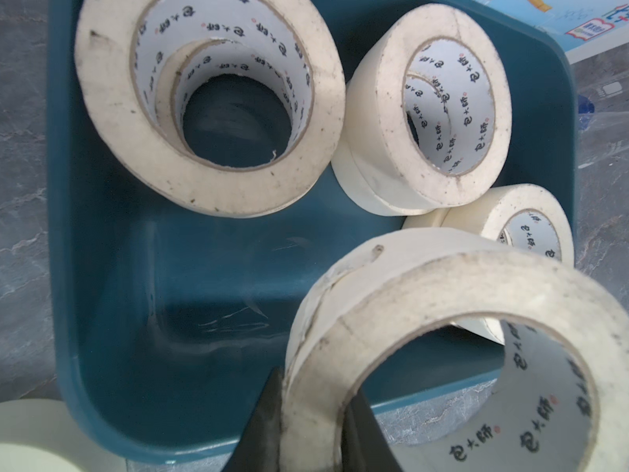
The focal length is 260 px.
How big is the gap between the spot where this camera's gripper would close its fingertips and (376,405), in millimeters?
86

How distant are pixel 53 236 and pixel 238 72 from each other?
14.6 centimetres

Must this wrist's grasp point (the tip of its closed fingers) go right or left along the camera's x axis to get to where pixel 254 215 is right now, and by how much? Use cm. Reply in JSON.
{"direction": "left", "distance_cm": 2.9}

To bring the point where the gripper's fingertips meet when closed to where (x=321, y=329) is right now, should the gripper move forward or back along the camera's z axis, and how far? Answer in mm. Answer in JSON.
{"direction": "back", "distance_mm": 26}

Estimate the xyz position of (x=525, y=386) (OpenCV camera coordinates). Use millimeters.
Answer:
(83, 56, 105)

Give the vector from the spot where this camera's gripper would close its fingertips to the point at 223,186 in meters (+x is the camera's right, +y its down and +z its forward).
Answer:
(-0.041, -0.071, 0.025)

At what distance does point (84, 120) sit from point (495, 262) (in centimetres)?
16.0

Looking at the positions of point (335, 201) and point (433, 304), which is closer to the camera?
point (433, 304)

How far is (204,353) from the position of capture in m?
0.183

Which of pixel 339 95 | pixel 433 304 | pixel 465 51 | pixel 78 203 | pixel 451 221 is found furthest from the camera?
pixel 451 221

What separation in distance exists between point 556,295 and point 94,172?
0.178m

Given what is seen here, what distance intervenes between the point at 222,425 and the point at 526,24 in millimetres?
330

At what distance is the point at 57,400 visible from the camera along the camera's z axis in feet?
0.534

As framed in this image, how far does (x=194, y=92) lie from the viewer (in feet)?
0.590

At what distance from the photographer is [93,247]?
117 mm

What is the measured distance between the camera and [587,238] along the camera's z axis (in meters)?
0.365

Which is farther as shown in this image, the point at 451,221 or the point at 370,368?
the point at 451,221

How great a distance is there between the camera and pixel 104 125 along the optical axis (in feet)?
0.344

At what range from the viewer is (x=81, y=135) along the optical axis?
110 mm

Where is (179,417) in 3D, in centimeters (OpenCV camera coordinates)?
(-6.8, 8.6, 13.3)

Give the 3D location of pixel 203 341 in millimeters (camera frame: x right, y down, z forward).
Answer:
(-79, 70, 187)

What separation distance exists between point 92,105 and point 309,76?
0.096 meters

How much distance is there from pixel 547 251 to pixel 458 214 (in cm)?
9.2

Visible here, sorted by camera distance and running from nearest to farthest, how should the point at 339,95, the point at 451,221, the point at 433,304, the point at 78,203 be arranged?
the point at 433,304 → the point at 78,203 → the point at 339,95 → the point at 451,221

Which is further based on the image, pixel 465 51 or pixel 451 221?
pixel 451 221

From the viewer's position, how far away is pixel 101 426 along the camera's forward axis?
0.364 ft

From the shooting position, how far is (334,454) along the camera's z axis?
0.073m
